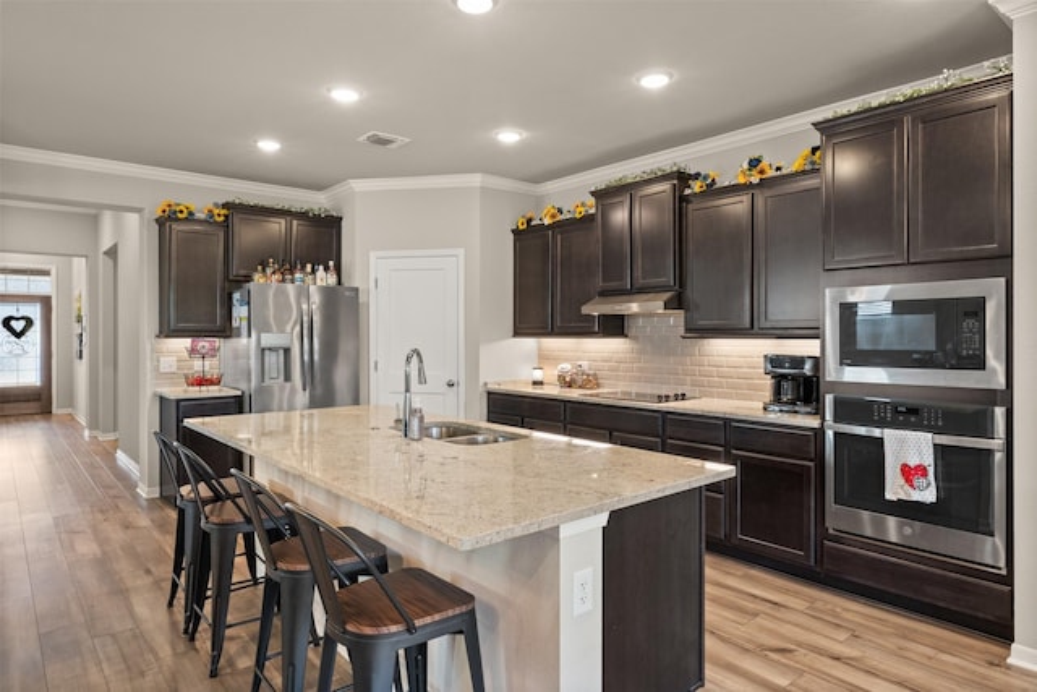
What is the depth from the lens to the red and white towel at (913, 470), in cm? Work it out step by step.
Opposite edges: (909, 430), (909, 501)
Actual span parallel to the image plane ≈ 32.7 cm
Span in the image = 501 − 430 = 71 px
Focal length ≈ 660 px
Depth = focal length × actual span ÷ span in the image = 660 × 32.7 ÷ 71 = 304.0 cm
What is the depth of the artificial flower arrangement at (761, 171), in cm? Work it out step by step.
Opposite edges: (739, 183), (779, 164)
Actual span parallel to the image plane ≈ 27.4 cm
Span in the image = √((779 − 739)² + (183 − 164)²) = 44 px
Depth = focal length × actual span ÷ span in the image = 660 × 27.4 ÷ 44 = 411.0 cm
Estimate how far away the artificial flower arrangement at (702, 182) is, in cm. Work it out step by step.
Opposite edges: (688, 182), (718, 182)
Actual span parallel to the image plane ≈ 19.8 cm
Span in the image = 718 − 688 = 30 px
Depth = focal length × actual span ÷ span in the image = 660 × 19.8 ÷ 30 = 435.6 cm
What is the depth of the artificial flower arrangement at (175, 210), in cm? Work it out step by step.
Opposite edges: (157, 208), (195, 211)
Actual span parallel to the image plane ≈ 31.5 cm
Span in the image = √((195 − 157)² + (211 − 208)²) = 38 px
Depth = focal length × actual span ÷ span in the image = 660 × 31.5 ÷ 38 = 547.1 cm
